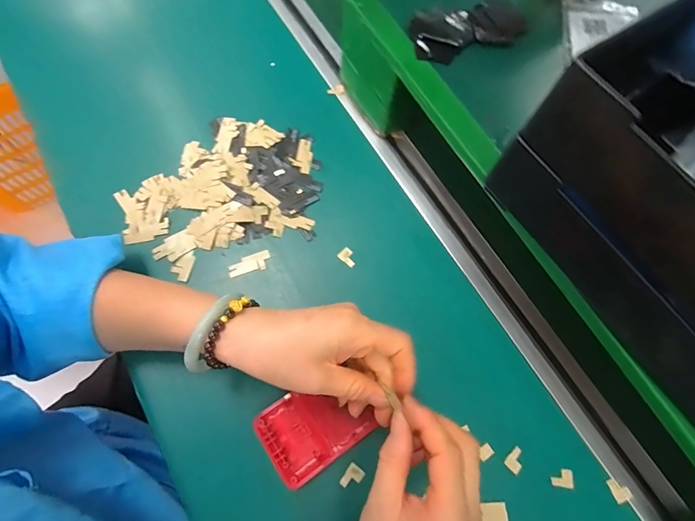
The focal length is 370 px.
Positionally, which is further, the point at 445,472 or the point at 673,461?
the point at 673,461

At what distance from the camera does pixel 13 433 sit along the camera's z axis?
0.25m

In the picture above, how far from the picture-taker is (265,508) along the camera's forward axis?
31.5cm

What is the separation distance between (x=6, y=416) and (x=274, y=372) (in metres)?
0.17

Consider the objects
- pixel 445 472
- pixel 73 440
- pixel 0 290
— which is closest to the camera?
pixel 445 472

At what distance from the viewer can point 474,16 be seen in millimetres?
320

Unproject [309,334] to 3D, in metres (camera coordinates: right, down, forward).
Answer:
(-0.023, 0.046, 0.233)

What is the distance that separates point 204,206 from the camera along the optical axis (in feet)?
1.19

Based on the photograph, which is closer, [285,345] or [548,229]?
[285,345]

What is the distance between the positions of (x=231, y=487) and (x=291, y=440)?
79mm

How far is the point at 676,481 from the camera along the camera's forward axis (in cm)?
32.1

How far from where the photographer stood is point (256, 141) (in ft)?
1.29

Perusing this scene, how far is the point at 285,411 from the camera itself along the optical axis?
30.9 centimetres

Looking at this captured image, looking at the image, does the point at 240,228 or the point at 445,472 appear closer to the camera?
the point at 445,472

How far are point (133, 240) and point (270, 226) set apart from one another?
0.418ft

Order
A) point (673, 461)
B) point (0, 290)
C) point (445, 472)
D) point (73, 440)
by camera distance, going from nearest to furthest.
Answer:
point (445, 472) → point (0, 290) → point (73, 440) → point (673, 461)

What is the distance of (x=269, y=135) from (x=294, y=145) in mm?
29

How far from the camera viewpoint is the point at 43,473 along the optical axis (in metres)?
0.27

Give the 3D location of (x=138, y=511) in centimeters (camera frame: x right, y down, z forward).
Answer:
(-17.3, 20.7, 31.0)

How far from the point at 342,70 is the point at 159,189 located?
229 mm

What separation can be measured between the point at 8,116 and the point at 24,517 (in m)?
0.98

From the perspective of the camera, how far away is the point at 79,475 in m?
0.29

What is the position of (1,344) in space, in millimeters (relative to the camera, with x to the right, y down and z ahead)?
(-248, 60, 269)
